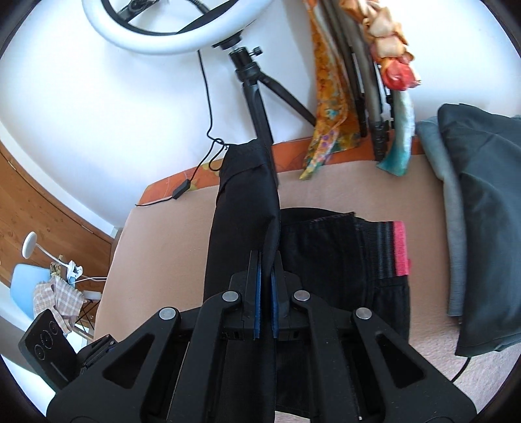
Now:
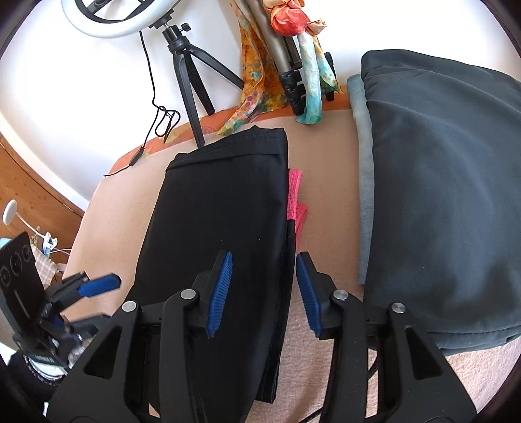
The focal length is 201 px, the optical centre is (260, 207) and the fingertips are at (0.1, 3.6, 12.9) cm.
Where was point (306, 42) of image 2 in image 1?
[407, 99]
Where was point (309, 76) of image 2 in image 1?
[405, 132]
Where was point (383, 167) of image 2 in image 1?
[475, 235]
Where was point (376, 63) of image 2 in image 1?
[451, 119]
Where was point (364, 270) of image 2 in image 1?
[456, 306]
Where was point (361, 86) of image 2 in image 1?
[440, 140]
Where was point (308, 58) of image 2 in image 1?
[407, 115]
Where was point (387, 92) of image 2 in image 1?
[475, 164]
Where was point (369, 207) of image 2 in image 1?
[460, 261]
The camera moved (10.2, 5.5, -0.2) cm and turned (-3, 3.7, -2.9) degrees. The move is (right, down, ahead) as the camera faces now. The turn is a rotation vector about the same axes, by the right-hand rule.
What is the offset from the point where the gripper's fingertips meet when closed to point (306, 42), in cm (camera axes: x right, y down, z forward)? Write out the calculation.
In image 1: (407, 99)
Lens distortion: too large to triangulate
Depth ≈ 15.2 cm
Right of the camera ≈ 4.8 cm
Down from the camera ≈ -17.2 cm
From the fingertips = (right, down, depth) - fingertips = (4.8, -17.2, 15.2) - (0.1, 3.6, 12.9) = (4.7, -20.8, 2.3) cm
If I closed now, would that point be between the fingertips? no
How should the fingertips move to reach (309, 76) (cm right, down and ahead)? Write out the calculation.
In image 1: (405, 132)
Lens distortion: too large to triangulate
Depth ≈ 17.9 cm
Right of the camera ≈ 5.3 cm
Down from the camera ≈ -14.2 cm
From the fingertips = (right, down, depth) - fingertips = (5.3, -14.2, 17.9) - (0.1, 3.6, 12.9) = (5.2, -17.8, 5.0) cm
If I closed now, would that point be between the fingertips? no
